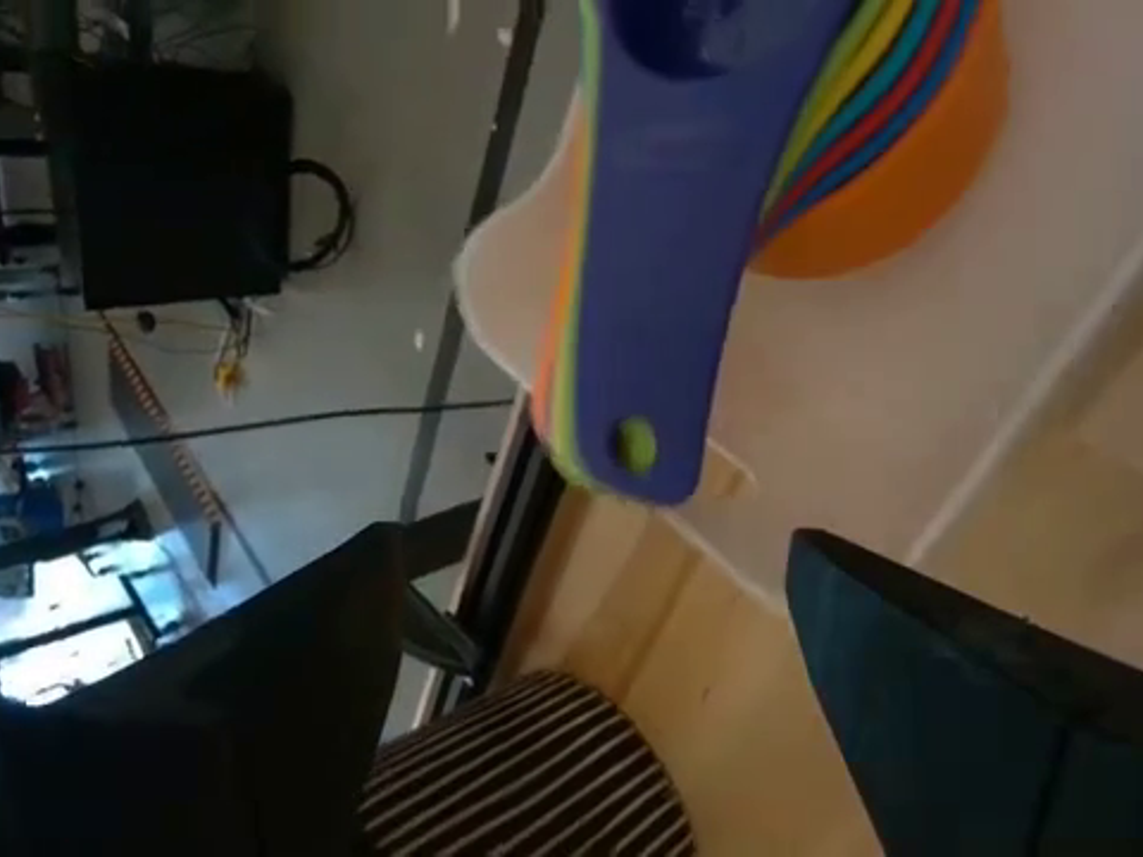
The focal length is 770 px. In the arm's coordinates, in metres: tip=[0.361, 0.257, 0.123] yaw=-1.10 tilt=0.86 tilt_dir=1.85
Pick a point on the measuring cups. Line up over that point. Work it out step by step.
Measuring cups: at (672, 236)
Where the gripper would land: (983, 437)
Gap right in the image ~ -0.019 m
Gap up in the image ~ 0.048 m
Image right, in the arm's axes = (cos(yaw), sin(yaw)) = (cos(-1.10), sin(-1.10)) = (0.454, -0.891)
Image up, in the arm's axes = (-sin(yaw), cos(yaw)) = (0.891, 0.454)
Move = gap right * image right + gap up * image up = -0.019 * (0.454, -0.891) + 0.048 * (0.891, 0.454) = (0.034, 0.039) m
Target = tip + move = (0.361, 0.257) + (0.034, 0.039) = (0.395, 0.296) m
Length of the move = sqrt(0.034**2 + 0.039**2) = 0.052 m
Lined up to begin with (within 0.02 m)? 0.052 >= 0.02, so no
